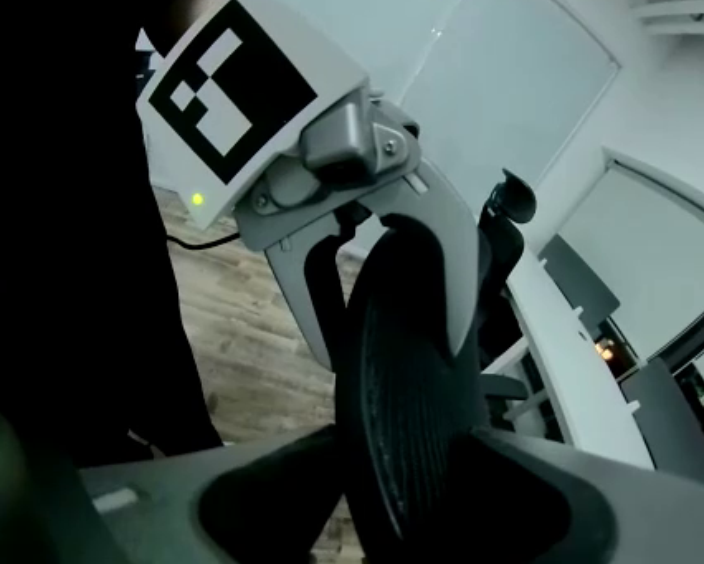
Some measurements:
farther from viewpoint the white table at (597, 366) vs the point at (228, 247): the point at (228, 247)
farther item, the point at (494, 210) vs the point at (458, 253): the point at (494, 210)
nearer to lens (the point at (382, 182) / the point at (256, 240)): the point at (382, 182)
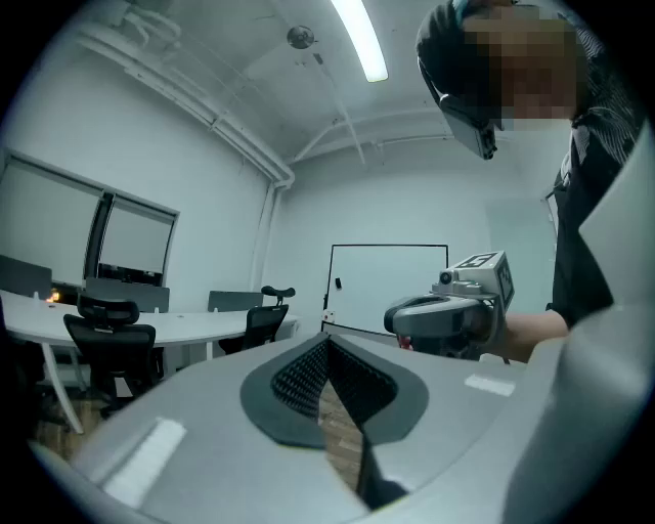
farther from viewpoint the long white table at (194, 325) vs the point at (433, 216): the point at (433, 216)
farther item, the point at (350, 135) vs the whiteboard at (389, 287): the point at (350, 135)
